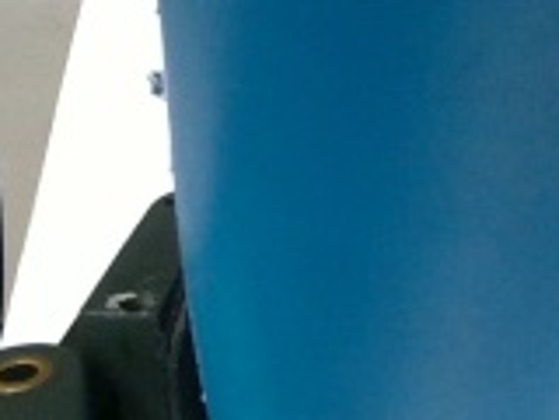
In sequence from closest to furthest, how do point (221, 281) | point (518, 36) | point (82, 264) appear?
1. point (518, 36)
2. point (221, 281)
3. point (82, 264)

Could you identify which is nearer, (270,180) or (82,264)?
(270,180)

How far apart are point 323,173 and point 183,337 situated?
0.036m

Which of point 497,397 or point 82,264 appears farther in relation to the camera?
point 82,264

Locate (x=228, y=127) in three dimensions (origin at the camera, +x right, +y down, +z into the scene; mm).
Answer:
(-3, -5, 49)

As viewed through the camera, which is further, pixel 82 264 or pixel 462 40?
pixel 82 264

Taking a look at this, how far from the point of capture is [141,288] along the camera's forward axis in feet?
0.260

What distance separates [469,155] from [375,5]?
0.034 ft

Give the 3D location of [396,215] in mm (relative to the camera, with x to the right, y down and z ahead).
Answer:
(7, 0, 47)

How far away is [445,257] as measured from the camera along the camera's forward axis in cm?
4.8

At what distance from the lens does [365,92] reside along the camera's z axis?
0.141ft

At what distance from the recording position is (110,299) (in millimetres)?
78

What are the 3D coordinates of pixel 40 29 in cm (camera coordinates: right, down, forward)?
(-46.8, -35.7, 153.4)

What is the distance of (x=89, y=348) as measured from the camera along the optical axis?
7.5 centimetres

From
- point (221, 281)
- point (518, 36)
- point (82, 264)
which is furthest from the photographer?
point (82, 264)

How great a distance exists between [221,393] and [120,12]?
1.074ft

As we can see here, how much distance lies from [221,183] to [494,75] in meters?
0.021

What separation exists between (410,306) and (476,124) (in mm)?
15

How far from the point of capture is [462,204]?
0.150 ft

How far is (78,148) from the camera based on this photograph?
29.9 centimetres

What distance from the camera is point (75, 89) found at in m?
0.325

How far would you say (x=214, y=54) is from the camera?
47mm
